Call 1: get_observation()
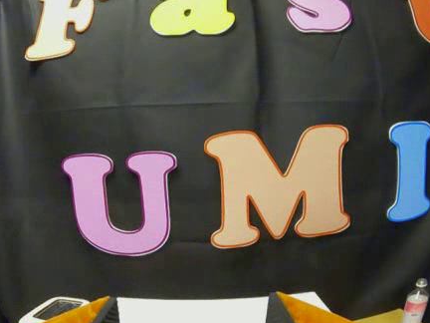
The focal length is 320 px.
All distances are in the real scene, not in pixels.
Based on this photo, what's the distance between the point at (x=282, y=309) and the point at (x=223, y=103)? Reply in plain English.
Estimated: 639 millimeters.

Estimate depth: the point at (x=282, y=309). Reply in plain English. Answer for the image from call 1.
Its depth is about 128 millimeters.

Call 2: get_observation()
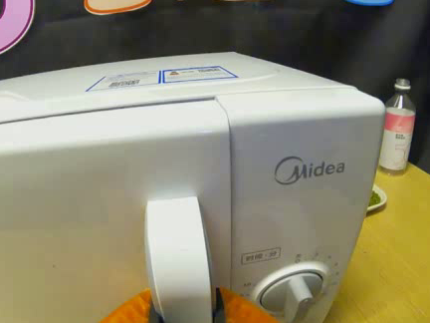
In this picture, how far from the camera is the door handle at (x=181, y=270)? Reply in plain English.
Maybe 105 millimeters.

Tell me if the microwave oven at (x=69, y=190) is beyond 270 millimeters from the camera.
no

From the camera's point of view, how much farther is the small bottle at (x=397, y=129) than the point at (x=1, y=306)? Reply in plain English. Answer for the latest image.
Depth difference is 329 millimeters.

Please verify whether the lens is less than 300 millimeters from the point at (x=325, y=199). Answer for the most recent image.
yes

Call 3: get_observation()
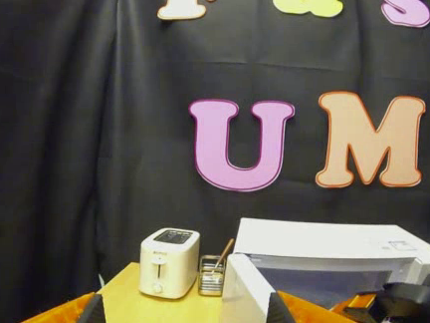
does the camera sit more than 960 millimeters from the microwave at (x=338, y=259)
no

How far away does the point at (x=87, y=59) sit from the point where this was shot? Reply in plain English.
Its depth is about 831 millimeters.

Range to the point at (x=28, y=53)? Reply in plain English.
606 millimeters or so.

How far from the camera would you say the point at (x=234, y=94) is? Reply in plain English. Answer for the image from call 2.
It's 127 millimeters away.

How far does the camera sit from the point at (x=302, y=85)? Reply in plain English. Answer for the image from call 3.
I'd estimate 866 millimeters.

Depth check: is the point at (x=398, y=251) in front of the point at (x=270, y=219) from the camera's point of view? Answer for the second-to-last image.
no

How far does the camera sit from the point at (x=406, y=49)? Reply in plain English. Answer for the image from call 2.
About 542 millimeters.

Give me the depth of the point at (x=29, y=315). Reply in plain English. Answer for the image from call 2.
Maybe 142 millimeters.

